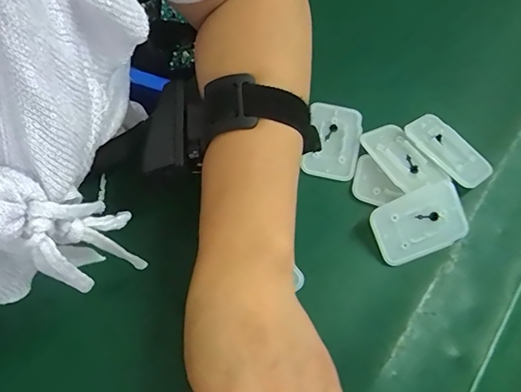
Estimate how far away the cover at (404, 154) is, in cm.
31.4
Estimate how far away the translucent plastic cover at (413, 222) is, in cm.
29.0
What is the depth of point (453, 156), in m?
0.315
